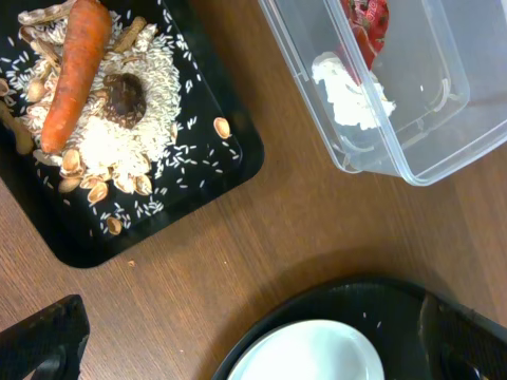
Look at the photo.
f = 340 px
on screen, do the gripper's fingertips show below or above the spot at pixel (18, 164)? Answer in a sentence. In the photo, the gripper's fingertips are below the spot at pixel (18, 164).
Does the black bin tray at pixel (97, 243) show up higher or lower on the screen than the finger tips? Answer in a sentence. In the image, the black bin tray at pixel (97, 243) appears higher than the finger tips.
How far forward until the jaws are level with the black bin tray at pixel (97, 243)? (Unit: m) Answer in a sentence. The along-axis distance from the fingertips to the black bin tray at pixel (97, 243) works out to 0.18m.
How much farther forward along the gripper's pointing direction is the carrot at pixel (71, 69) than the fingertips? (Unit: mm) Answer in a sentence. For the fingertips to be even with the carrot at pixel (71, 69), the arm must advance 203mm.
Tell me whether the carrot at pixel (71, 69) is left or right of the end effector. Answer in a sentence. The lateral correction needed for the carrot at pixel (71, 69) is to the left.
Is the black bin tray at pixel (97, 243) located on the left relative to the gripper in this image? Yes
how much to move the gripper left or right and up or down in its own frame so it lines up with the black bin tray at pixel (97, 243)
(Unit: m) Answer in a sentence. The alignment correction needed for the black bin tray at pixel (97, 243) in gripper coordinates is 0.14m left and 0.10m down.
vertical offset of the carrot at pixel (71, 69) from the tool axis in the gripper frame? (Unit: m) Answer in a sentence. The gripper's vertical error to the carrot at pixel (71, 69), expressed in its own frame, is 0.04m up.
